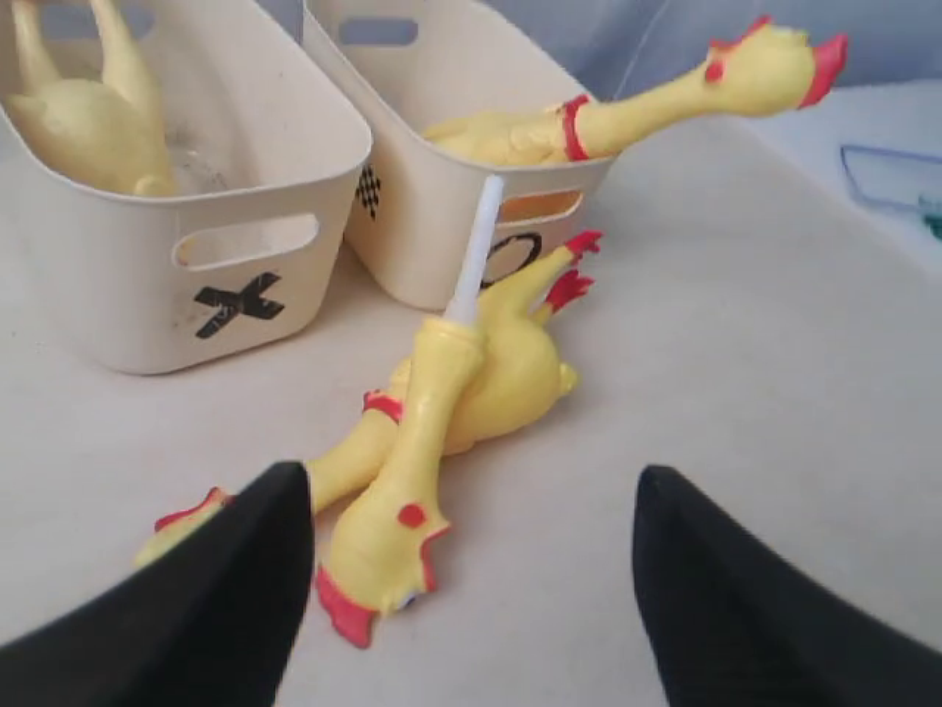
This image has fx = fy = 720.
Query: Tell me the along-axis distance from the gripper's tips to the rubber chicken located at 96,131. Measure in cm. Format: JSON
Result: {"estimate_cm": 32.5}
Query: Please report the left/right offset of the rubber chicken located at 96,131 from the gripper. Measure in cm. Format: JSON Count right as positive.
Result: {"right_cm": -21.3}
Query: Gripper-frame vertical error to the rubber chicken located at 96,131? Measure in cm. Format: JSON Use signs: + is down.
Result: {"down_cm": -2.6}
